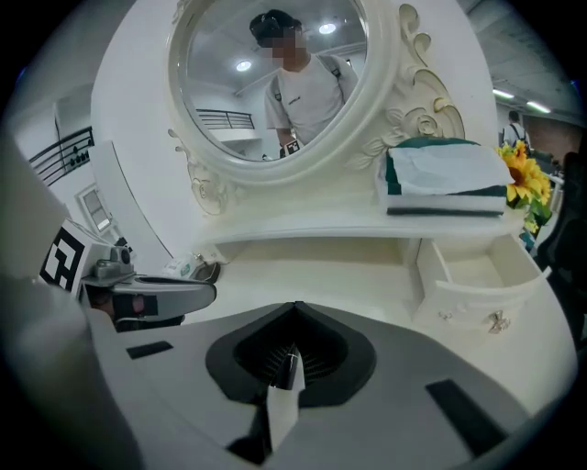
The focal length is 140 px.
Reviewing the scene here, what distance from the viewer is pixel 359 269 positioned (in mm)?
210

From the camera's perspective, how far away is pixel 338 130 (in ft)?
0.584

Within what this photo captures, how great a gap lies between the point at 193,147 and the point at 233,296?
14.90 inches

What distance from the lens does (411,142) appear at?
12.2 cm

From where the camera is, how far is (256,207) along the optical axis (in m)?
0.334

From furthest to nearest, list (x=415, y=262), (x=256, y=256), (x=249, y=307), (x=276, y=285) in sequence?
(x=256, y=256)
(x=276, y=285)
(x=249, y=307)
(x=415, y=262)

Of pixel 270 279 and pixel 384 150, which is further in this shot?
pixel 270 279

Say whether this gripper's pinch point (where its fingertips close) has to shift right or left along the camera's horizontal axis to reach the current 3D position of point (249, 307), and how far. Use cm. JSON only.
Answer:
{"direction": "left", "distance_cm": 6.8}

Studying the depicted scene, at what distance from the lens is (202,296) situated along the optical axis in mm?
122

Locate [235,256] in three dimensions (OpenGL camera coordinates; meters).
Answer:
(-0.161, -0.059, -0.358)

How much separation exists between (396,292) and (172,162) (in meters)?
0.649

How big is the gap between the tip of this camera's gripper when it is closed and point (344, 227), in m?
0.108

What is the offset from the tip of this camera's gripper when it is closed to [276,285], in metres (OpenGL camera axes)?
(-0.025, -0.038, -0.131)

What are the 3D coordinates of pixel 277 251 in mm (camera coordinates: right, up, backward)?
(-40, -40, -323)

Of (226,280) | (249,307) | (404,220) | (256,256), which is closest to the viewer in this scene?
(404,220)

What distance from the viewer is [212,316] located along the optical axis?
0.212 m

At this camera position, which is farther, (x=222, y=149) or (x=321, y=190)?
(x=222, y=149)

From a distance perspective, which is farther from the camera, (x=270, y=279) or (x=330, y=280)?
(x=270, y=279)

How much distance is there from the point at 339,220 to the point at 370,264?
9.9 centimetres

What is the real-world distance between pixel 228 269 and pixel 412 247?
371mm

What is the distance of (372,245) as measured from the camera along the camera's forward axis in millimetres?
241

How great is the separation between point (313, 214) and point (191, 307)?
0.661 feet

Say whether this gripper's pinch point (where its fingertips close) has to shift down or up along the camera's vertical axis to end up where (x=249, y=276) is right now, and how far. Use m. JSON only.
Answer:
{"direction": "down", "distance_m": 0.036}

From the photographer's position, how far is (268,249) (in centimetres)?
34.4

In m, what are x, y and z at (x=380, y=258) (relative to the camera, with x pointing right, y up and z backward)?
(0.145, -0.040, -0.211)

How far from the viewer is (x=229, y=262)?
344mm
